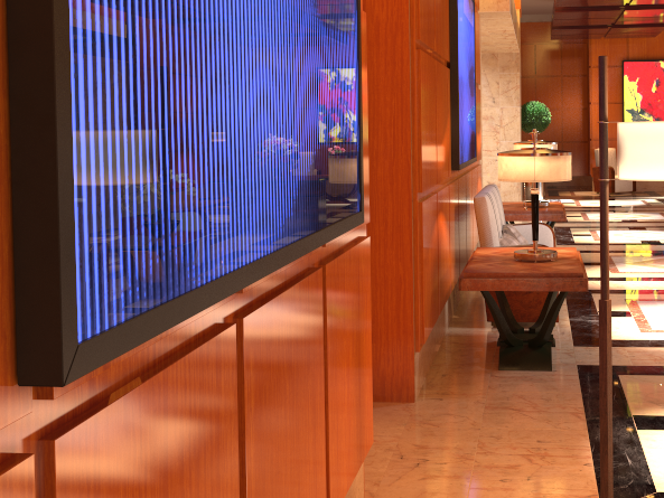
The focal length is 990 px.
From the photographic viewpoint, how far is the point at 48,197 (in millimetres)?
1161

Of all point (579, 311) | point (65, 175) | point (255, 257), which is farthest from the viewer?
point (579, 311)

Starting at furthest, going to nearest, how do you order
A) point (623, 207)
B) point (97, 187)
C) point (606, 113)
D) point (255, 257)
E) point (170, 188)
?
point (623, 207) → point (606, 113) → point (255, 257) → point (170, 188) → point (97, 187)

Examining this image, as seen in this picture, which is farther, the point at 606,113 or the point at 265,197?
the point at 606,113

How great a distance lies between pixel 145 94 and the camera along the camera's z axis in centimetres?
141

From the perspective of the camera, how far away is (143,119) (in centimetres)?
141

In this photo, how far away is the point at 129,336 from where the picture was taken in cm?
136

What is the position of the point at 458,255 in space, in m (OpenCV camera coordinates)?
(0.96, 0.05, 7.48)

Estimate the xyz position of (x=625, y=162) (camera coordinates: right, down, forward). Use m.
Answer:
(0.97, -0.28, 3.21)

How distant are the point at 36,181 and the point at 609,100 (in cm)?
2117

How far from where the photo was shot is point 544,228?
8542 mm

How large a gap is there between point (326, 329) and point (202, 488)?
3.52 feet

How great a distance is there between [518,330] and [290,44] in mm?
4465

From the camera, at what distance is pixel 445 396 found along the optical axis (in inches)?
210

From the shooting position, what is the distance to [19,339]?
46.8 inches

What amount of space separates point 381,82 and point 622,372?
2.22 metres

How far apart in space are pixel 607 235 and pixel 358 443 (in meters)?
1.09

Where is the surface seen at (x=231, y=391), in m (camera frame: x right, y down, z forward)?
(-0.19, 0.28, 2.00)

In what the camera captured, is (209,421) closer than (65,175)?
No

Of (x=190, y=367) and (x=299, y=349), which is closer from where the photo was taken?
(x=190, y=367)

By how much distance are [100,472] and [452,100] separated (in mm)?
5685

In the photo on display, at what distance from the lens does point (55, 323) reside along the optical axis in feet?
3.86

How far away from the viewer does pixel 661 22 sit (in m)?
17.1
